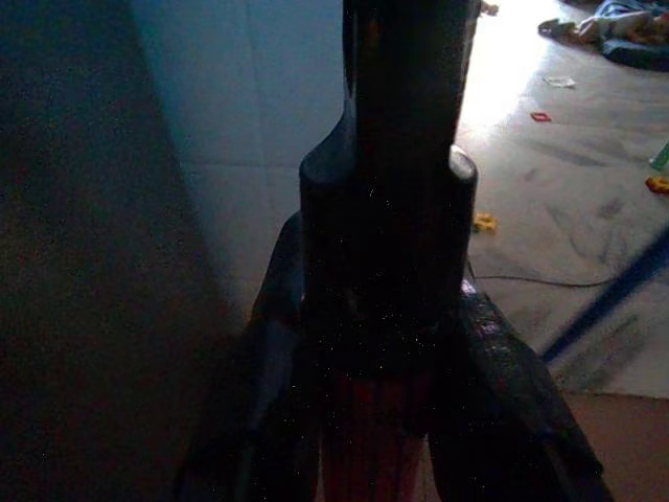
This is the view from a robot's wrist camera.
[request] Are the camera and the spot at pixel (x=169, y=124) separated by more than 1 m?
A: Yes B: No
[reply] B
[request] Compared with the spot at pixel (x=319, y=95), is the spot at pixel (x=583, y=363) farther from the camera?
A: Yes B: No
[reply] A
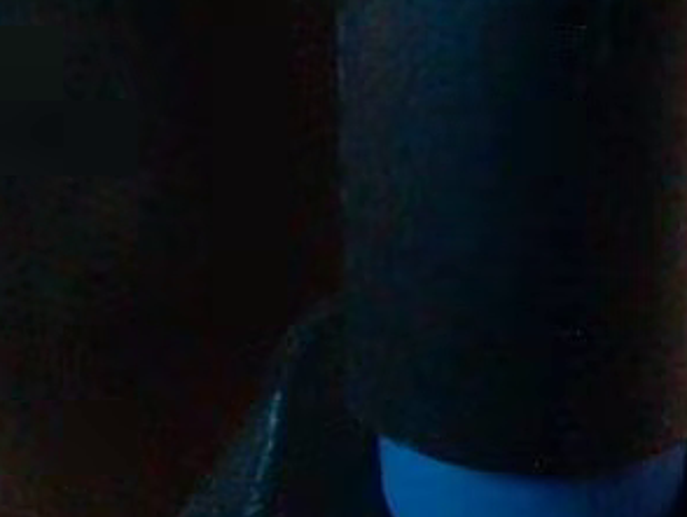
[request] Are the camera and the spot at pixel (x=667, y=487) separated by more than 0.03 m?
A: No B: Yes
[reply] B
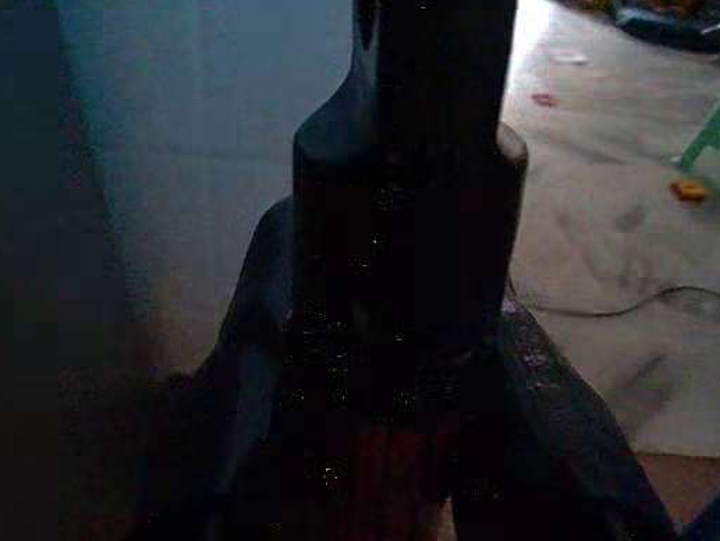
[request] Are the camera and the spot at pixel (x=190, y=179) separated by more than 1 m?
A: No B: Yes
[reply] A
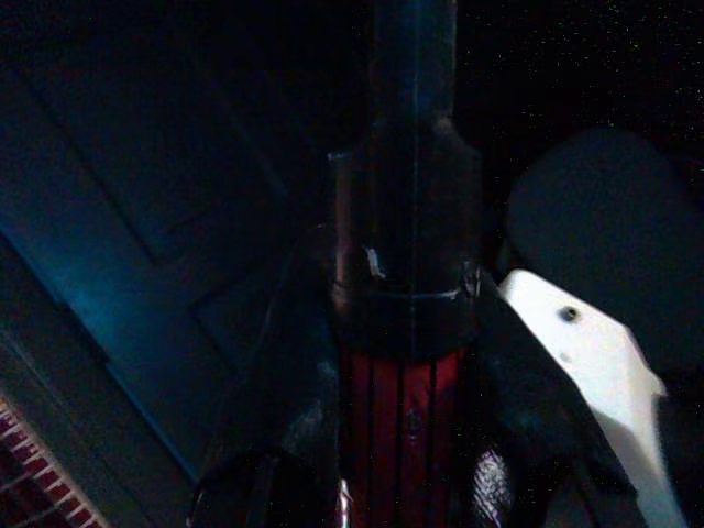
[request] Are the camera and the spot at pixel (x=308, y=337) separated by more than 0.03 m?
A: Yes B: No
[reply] A
